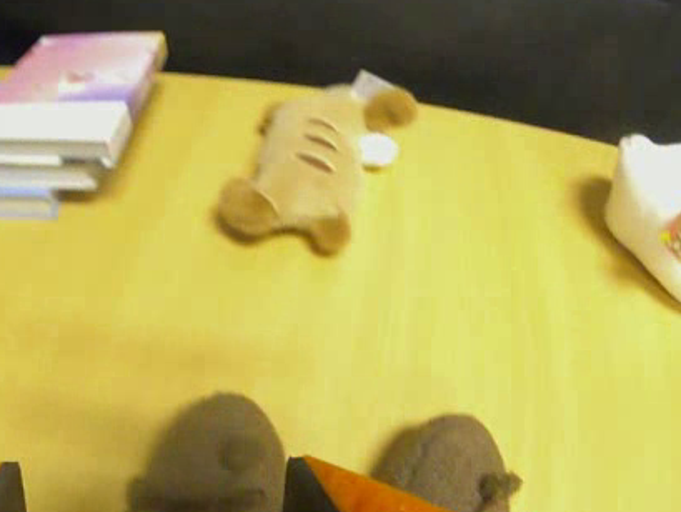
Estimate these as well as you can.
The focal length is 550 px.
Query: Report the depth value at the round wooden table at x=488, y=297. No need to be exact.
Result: About 454 mm.
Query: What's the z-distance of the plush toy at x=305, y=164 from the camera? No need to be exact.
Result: Its depth is about 460 mm.
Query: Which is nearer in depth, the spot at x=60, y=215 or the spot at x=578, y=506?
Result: The closer one is the spot at x=578, y=506.
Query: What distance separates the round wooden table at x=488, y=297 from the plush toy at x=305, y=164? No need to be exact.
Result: Roughly 201 mm.
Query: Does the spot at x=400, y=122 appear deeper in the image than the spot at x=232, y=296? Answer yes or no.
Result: yes
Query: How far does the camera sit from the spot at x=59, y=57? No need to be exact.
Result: Looks like 518 mm.
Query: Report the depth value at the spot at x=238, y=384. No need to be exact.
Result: The depth is 367 mm.
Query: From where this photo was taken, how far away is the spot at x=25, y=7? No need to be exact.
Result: Around 611 mm.
